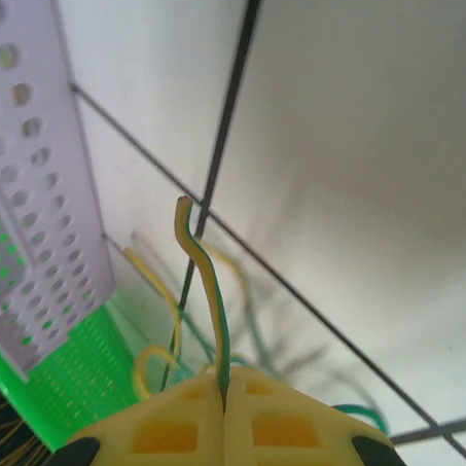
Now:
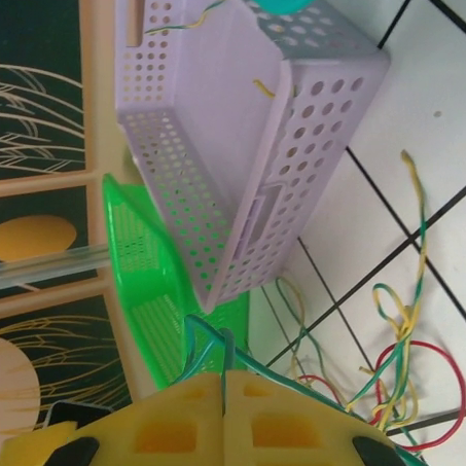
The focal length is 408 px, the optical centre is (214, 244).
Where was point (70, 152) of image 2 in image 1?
out of view
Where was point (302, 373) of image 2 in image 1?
hidden
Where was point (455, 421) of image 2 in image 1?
hidden
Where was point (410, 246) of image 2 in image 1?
[210, 219]
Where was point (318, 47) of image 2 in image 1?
out of view
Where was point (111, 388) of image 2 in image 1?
[38, 443]
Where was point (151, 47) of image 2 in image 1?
out of view
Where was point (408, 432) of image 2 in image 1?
hidden
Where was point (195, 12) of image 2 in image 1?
out of view
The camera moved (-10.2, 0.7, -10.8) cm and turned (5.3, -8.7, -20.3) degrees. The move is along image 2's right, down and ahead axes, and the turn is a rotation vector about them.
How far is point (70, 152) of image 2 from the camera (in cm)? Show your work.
In image 1: out of view, so can't triangulate
Depth by eye ≈ 67.6 cm
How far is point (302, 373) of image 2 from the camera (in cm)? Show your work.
In image 1: hidden, so can't triangulate
Depth by eye ≈ 40.2 cm
